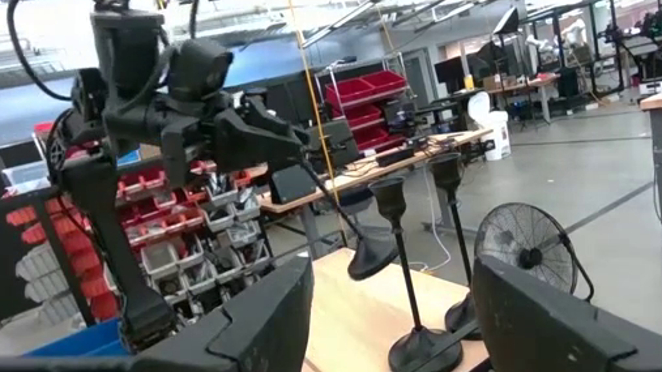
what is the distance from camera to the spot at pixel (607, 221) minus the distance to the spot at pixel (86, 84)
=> 2.3 m behind.
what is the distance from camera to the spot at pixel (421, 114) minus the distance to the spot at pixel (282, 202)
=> 2.1 m behind.
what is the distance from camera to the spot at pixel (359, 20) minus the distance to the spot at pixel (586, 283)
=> 3.0 m behind.
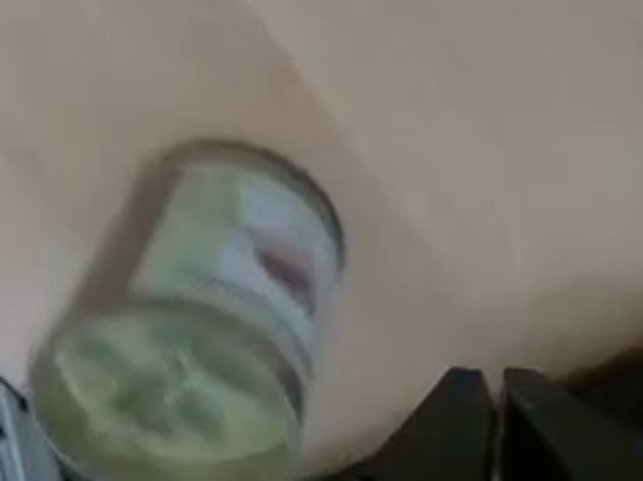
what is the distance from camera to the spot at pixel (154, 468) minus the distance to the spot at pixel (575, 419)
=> 0.2 m behind.
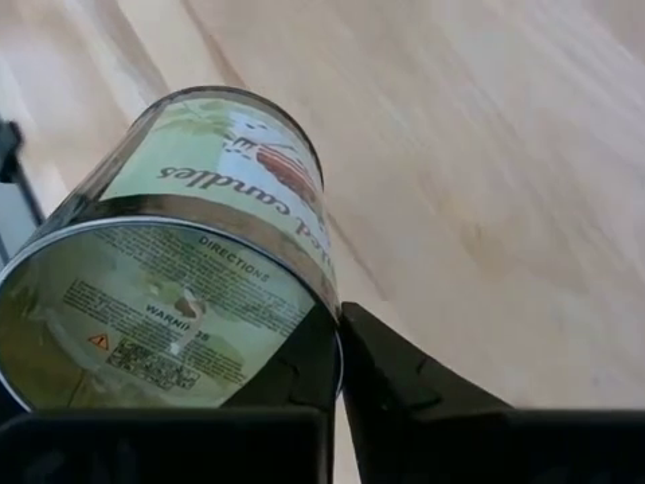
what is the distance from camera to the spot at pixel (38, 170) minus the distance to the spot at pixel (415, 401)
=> 0.3 m behind.
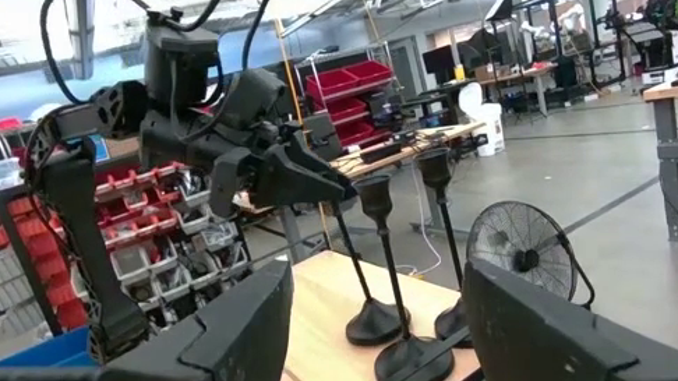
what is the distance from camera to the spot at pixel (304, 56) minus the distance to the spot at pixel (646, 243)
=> 2.6 m behind.
